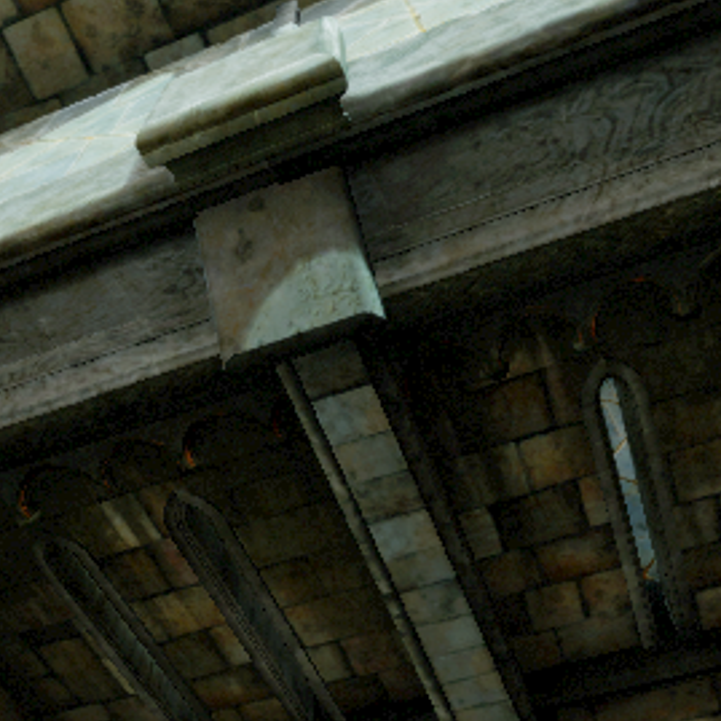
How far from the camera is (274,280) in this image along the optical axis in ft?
13.0

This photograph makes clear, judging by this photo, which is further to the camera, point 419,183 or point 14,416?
point 14,416

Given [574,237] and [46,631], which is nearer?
[574,237]

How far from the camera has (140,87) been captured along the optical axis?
23.0 feet

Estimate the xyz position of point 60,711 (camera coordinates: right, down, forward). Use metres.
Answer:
(-2.34, 2.74, 6.46)

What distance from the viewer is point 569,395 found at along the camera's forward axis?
507 cm

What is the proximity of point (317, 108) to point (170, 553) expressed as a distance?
3180 millimetres

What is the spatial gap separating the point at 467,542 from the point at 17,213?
3372 mm

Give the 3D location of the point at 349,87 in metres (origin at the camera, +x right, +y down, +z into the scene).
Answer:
(-0.06, -1.26, 4.05)

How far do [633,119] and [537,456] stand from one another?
2.10 m

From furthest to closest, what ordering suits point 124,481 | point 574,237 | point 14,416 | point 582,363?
point 124,481 > point 582,363 > point 14,416 > point 574,237

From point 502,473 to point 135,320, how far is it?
2.42m

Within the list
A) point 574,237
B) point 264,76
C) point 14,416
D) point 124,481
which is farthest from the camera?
point 124,481

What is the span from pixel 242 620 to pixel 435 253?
123 inches

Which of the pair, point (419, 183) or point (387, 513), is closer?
point (419, 183)

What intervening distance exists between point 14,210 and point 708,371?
12.9 ft

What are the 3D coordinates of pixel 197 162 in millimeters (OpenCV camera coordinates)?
(-758, -904, 3957)

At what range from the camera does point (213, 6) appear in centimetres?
719

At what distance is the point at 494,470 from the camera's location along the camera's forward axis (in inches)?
211

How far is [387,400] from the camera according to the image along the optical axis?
4.47m

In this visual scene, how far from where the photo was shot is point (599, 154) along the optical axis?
421 centimetres

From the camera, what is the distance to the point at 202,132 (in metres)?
3.81

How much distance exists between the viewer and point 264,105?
12.3 feet
